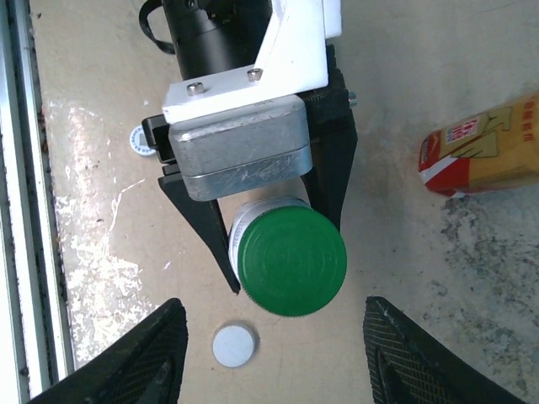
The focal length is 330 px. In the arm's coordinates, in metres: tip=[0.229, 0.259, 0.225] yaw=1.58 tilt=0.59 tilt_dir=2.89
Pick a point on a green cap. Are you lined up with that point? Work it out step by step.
Green cap: pixel (290, 257)
Spot straight below the gripper: (268, 302)
Offset right in the picture ≈ 0.008 m
Offset up in the picture ≈ 0.015 m
Picture right, in the arm's axes = (cos(yaw), sin(yaw)) = (cos(1.58), sin(1.58)) = (-0.009, 1.000)
Picture up, in the arm's axes = (-sin(yaw), cos(yaw)) = (-1.000, -0.009)
Move = offset right × picture right + offset up × picture up = 0.008 × (-0.009, 1.000) + 0.015 × (-1.000, -0.009) = (-0.015, 0.008) m
Target = tip + move = (0.229, 0.259) + (-0.015, 0.008) = (0.214, 0.267) m
Length of the move = √((-0.015)² + 0.008²) = 0.017 m
Lined up (within 0.02 m)? 0.017 < 0.02, so yes
